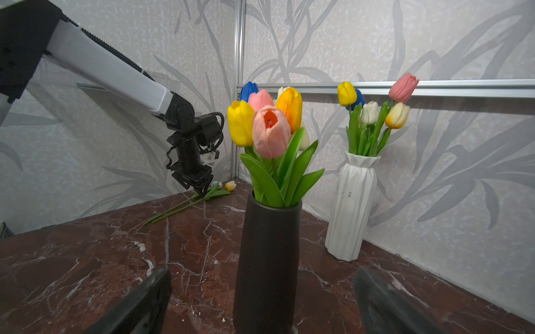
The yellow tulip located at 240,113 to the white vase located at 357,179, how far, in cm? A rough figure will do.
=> 32
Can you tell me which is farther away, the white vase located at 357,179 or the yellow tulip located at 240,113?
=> white vase
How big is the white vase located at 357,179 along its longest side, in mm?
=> 238
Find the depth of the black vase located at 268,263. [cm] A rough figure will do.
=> 23
